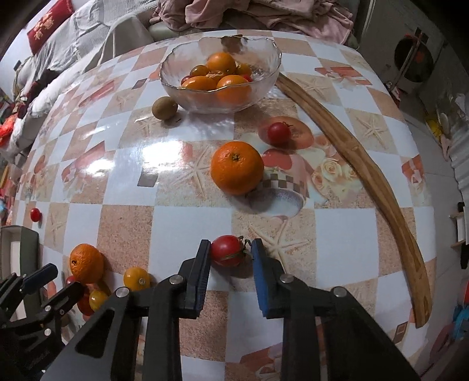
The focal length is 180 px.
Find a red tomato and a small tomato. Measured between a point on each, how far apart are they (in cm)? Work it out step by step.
Red tomato: at (227, 251), depth ≈ 11.2 cm
Small tomato: at (278, 134), depth ≈ 14.0 cm
Gap across the image ≈ 9.7 cm
Depth gap = 14.0 - 11.2 = 2.8 cm
Straight-line distance = √(gap across the image² + depth gap²) = √(9.7² + 2.8²) = 10.1 cm
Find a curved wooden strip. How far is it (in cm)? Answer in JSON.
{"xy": [366, 164], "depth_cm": 12.8}
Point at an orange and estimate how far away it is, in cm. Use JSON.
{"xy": [236, 168], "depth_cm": 11.5}
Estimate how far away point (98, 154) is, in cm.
17.0
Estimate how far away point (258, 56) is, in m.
0.172
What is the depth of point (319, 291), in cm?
7.0
